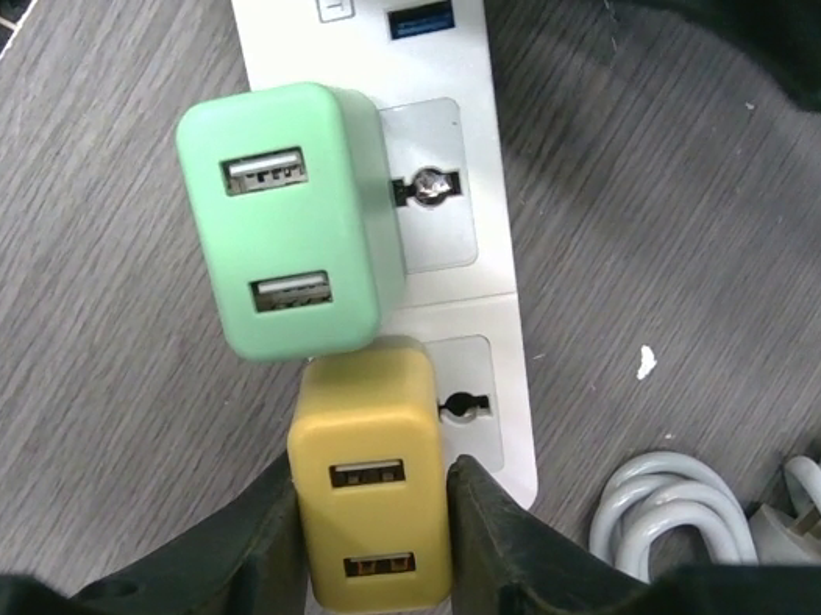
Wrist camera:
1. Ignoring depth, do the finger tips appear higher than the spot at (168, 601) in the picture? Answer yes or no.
yes
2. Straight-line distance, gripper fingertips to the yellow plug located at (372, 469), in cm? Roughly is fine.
3 cm
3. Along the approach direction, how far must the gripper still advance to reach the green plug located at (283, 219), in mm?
6 mm
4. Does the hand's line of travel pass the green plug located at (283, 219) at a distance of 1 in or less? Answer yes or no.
no
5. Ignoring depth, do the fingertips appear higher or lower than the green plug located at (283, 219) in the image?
lower
